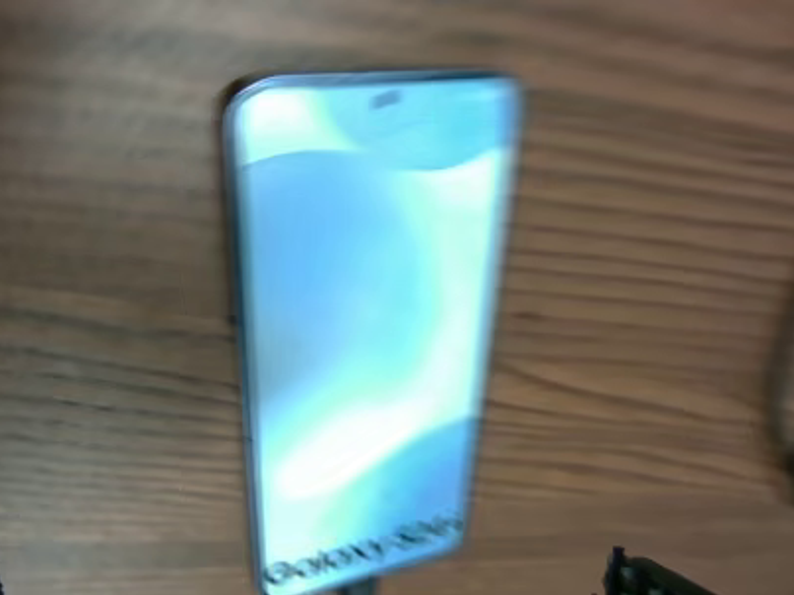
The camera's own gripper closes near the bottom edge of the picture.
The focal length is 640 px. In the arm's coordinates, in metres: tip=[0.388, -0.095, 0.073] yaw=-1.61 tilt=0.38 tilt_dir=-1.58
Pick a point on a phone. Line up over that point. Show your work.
Phone: pixel (373, 150)
Spot straight below the gripper: (181, 352)
Gap right in the picture ≈ 0.048 m
Gap up in the picture ≈ 0.050 m
Picture right, in the arm's axes = (cos(yaw), sin(yaw)) = (cos(-1.61), sin(-1.61)) = (-0.039, -0.999)
Picture up, in the arm's axes = (-sin(yaw), cos(yaw)) = (0.999, -0.039)
Move = gap right × picture right + gap up × picture up = 0.048 × (-0.039, -0.999) + 0.050 × (0.999, -0.039) = (0.048, -0.050) m
New position = tip + move = (0.388, -0.095) + (0.048, -0.050) = (0.436, -0.145) m
Distance to move = √(0.048² + (-0.050)²) = 0.069 m
Lined up already (within 0.02 m)? 0.069 ≥ 0.02, so no
